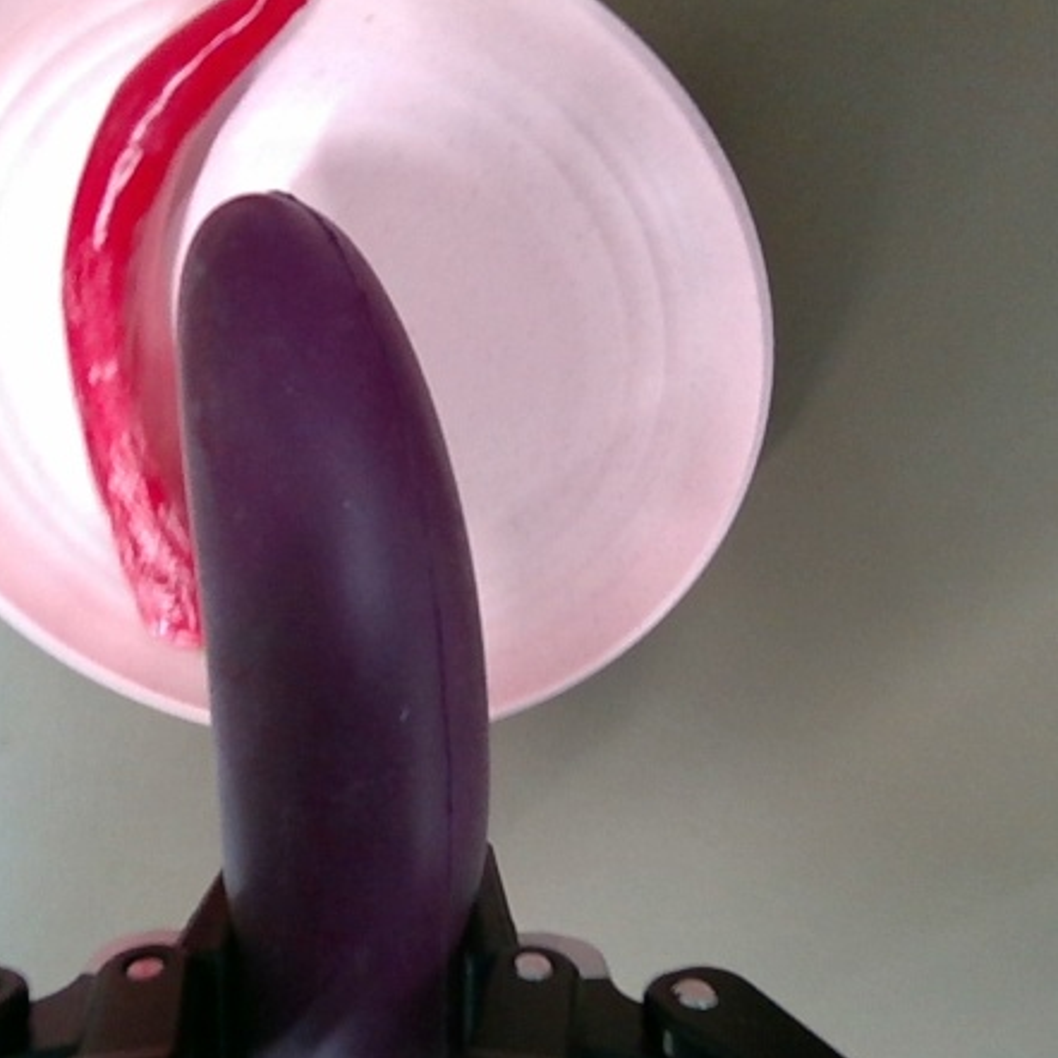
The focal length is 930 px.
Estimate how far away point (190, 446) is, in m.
0.114
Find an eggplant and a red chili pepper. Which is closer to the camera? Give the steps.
Eggplant: pixel (345, 661), depth ≈ 10.6 cm
Red chili pepper: pixel (185, 75), depth ≈ 16.8 cm
Depths: 10.6 < 16.8
Answer: eggplant
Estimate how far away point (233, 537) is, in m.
0.108
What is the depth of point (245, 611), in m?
0.109
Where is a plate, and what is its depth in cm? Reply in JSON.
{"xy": [537, 195], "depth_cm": 19.1}
